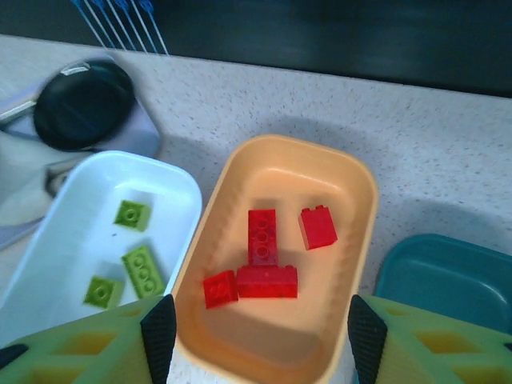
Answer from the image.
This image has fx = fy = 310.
To be level with the orange tub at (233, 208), the gripper must still advance ten inches.
To center on the orange tub, the arm must translate left.
